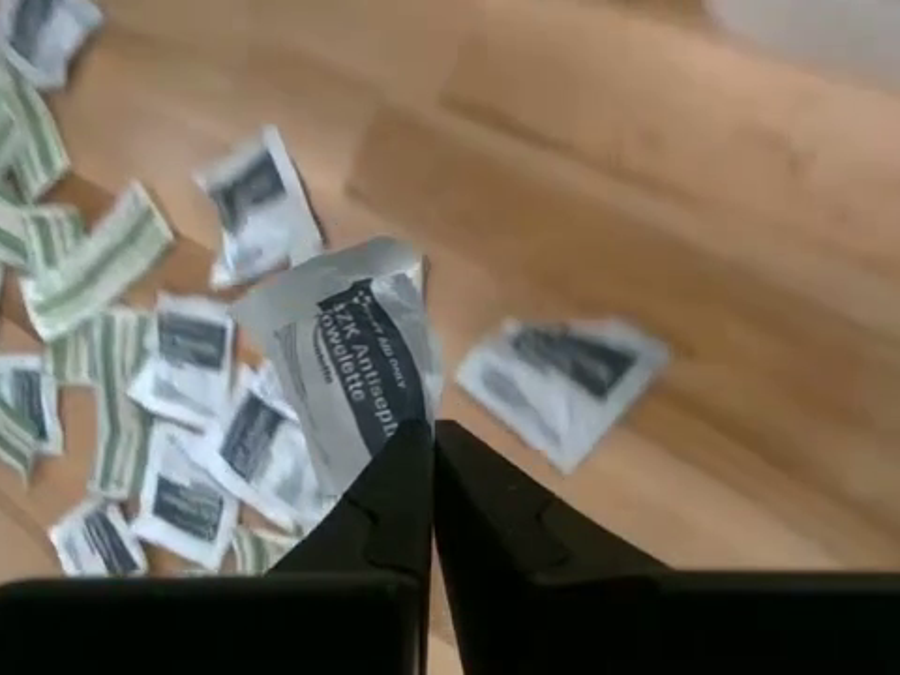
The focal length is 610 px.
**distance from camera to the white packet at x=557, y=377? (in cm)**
It's 20.1 cm away.

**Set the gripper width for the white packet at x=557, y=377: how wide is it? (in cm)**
Something like 4.5 cm.

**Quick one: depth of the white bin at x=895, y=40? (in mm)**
Around 161 mm.

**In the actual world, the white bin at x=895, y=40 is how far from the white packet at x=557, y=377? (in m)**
Somewhere around 0.127 m.

